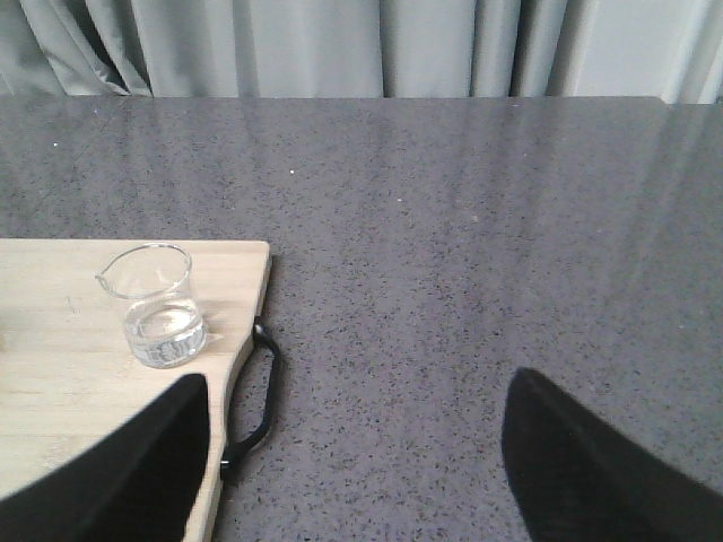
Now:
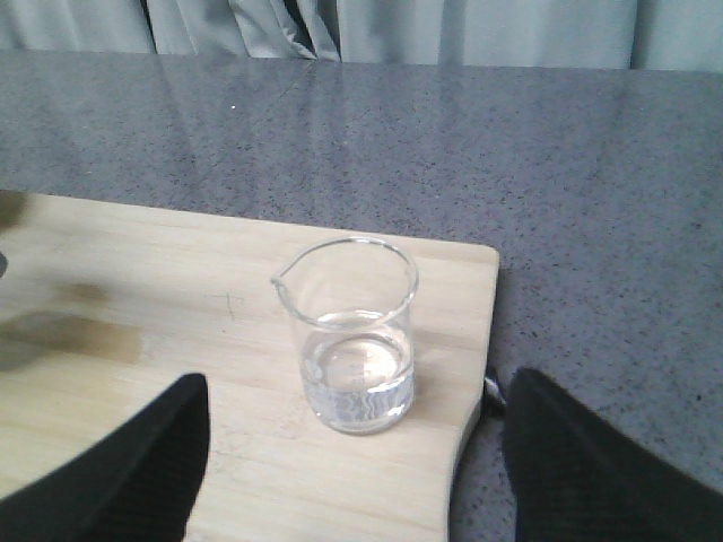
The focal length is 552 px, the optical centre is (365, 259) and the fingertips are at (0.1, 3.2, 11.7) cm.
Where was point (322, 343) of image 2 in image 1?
[140, 317]
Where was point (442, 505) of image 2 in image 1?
[221, 394]
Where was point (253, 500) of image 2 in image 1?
[101, 414]
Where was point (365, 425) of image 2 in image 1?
[173, 361]
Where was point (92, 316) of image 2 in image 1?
out of view
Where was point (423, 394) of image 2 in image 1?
[213, 339]
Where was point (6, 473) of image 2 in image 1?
out of view
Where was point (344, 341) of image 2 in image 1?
[155, 313]
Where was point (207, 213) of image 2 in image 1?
[42, 239]
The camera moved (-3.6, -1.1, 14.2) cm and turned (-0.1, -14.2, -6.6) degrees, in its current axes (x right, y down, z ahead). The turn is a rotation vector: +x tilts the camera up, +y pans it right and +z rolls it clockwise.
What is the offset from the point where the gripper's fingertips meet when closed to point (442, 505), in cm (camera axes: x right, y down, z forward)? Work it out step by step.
Same point in image 1: (221, 394)
Lens distortion: small
With the camera's turn undone = (221, 394) rotated by (0.1, 14.2, 6.6) degrees = (347, 379)
Parallax in y = 379 - 505 = -126 px
Pixels from centre = 379 - 259 = 120 px
Depth = (focal length * move down - pixels from centre * move ahead) / parallax = (552 * (-1.1) - 120 * 14.2) / (-126) = (-607.2 - 1704) / (-126) = -2311.2 / (-126) = 18.3 cm
Right of the camera = (x - centre x) * depth / focal length = (442 - 365) * 18.3 / 552 = 2.6 cm
Down from the camera = (y - centre y) * depth / focal length = (505 - 259) * 18.3 / 552 = 8.2 cm
Offset = (right, down, depth) - fingertips = (2.6, 8.2, 18.3) - (0.1, 3.2, 11.7) = (2.5, 5.0, 6.6) cm
Between the fingers? no
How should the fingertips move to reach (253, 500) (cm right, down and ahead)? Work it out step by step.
Same point in image 1: (101, 414)
Lens distortion: small
With the camera's turn undone = (101, 414) rotated by (0.1, 14.2, 6.6) degrees = (240, 379)
Parallax in y = 379 - 500 = -121 px
Pixels from centre = 379 - 259 = 120 px
Depth = (focal length * move down - pixels from centre * move ahead) / parallax = (552 * (-1.1) - 120 * 14.2) / (-121) = (-607.2 - 1704) / (-121) = -2311.2 / (-121) = 19.1 cm
Right of the camera = (x - centre x) * depth / focal length = (253 - 365) * 19.1 / 552 = -3.9 cm
Down from the camera = (y - centre y) * depth / focal length = (500 - 259) * 19.1 / 552 = 8.3 cm
Offset = (right, down, depth) - fingertips = (-3.9, 8.3, 19.1) - (0.1, 3.2, 11.7) = (-4.0, 5.1, 7.4) cm
Between the fingers? no
